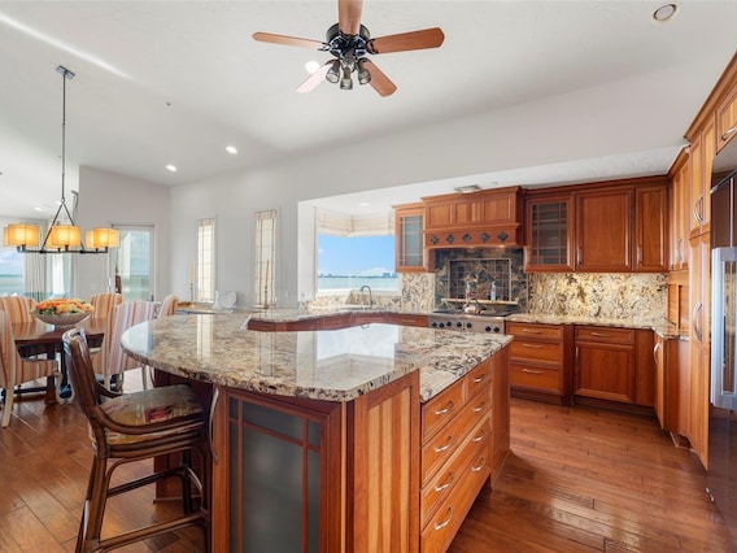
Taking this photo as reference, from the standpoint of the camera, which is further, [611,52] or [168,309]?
[168,309]

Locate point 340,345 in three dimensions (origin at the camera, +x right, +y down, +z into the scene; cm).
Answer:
(-13, 32, 167)

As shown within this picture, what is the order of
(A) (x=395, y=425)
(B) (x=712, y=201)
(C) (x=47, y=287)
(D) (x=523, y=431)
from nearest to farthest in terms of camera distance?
(A) (x=395, y=425) < (B) (x=712, y=201) < (D) (x=523, y=431) < (C) (x=47, y=287)

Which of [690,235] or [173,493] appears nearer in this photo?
[173,493]

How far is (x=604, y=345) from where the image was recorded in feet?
12.2

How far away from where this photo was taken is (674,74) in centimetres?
283

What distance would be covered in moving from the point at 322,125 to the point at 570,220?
297 centimetres

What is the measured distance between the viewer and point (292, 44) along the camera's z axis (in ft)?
6.41

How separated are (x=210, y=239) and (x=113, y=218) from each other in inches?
68.8

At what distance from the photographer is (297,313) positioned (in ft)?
13.5

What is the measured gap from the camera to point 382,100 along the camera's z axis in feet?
11.4

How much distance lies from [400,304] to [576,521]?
11.8ft

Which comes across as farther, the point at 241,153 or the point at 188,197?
the point at 188,197

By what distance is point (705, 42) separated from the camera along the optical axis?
8.36 feet

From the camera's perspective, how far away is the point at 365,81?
208 centimetres

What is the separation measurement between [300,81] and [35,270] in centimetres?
990

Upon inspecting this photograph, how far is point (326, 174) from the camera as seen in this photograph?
469 cm

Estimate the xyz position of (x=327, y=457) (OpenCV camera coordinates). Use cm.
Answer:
(-12, 53, 105)

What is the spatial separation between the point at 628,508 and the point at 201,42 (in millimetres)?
4376

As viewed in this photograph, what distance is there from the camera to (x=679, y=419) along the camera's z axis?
295 centimetres

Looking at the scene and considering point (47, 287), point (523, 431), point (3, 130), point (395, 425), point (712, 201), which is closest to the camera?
point (395, 425)

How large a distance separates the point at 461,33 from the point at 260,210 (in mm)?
3695

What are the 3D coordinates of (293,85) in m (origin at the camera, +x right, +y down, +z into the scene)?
(-0.72, -1.82, 3.37)
